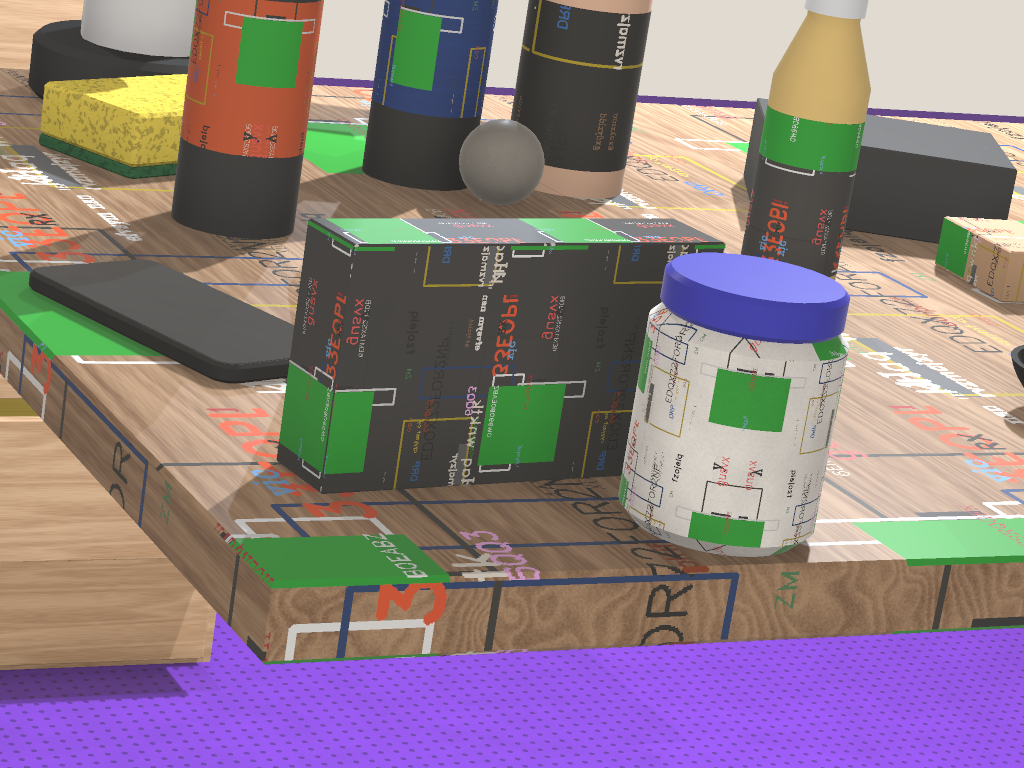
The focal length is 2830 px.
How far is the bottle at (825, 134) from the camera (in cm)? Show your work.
Real size ≈ 4.7 cm
Endpoints: (764, 124), (861, 141)
Size in pixels = sqrt((861 - 764)^2 + (141 - 124)^2) = 98 px
Depth = focal length * real size / size in pixels = 2830 * 4.7 / 98 = 135.7 cm
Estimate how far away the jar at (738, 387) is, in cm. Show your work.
Real size ≈ 11.2 cm
Endpoints: (708, 552), (762, 258)
Size in pixels = sqrt((762 - 708)^2 + (552 - 258)^2) = 299 px
Depth = focal length * real size / size in pixels = 2830 * 11.2 / 299 = 106.0 cm
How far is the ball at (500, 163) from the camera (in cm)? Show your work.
Real size ≈ 4.4 cm
Endpoints: (472, 192), (531, 132)
Size in pixels = sqrt((531 - 472)^2 + (192 - 132)^2) = 84 px
Depth = focal length * real size / size in pixels = 2830 * 4.4 / 84 = 148.2 cm
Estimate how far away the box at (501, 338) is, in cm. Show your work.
Real size ≈ 9.8 cm
Endpoints: (500, 482), (502, 219)
Size in pixels = sqrt((502 - 500)^2 + (482 - 219)^2) = 263 px
Depth = focal length * real size / size in pixels = 2830 * 9.8 / 263 = 105.5 cm
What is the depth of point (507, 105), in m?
1.770
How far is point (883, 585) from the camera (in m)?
1.042
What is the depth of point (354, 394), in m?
1.010
